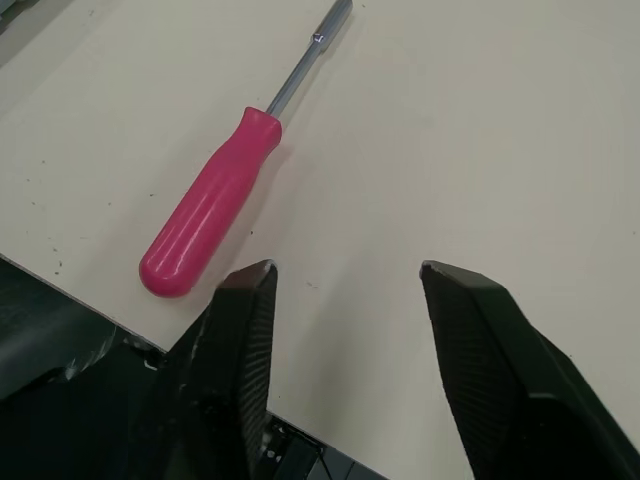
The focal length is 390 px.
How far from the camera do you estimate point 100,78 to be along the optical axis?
17.3cm

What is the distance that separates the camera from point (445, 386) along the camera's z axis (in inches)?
3.43

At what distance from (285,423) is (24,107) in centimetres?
17.1

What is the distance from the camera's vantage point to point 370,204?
0.168m

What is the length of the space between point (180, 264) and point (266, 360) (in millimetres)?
67

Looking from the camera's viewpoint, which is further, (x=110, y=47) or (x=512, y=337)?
(x=110, y=47)

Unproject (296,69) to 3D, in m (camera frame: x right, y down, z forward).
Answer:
(-0.011, -0.079, 0.177)

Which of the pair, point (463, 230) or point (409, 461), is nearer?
point (409, 461)

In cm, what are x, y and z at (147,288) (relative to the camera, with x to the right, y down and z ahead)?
(-6.1, 1.6, 13.7)

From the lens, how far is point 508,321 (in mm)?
68

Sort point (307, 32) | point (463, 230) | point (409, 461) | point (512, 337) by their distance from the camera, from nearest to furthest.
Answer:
point (512, 337), point (409, 461), point (463, 230), point (307, 32)

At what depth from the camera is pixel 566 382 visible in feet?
0.198

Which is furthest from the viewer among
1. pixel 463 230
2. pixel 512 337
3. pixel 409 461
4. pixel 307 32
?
pixel 307 32

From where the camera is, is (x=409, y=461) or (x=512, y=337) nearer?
(x=512, y=337)

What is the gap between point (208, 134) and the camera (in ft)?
0.561

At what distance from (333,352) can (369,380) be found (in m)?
0.017

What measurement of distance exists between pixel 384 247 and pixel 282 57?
0.103 metres

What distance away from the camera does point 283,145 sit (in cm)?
17.2

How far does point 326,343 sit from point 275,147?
3.24 inches

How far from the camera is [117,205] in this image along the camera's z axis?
6.29 inches

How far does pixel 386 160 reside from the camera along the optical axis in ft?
0.572

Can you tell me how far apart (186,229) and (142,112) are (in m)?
0.068

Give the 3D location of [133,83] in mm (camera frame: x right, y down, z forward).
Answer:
(-84, -72, 174)
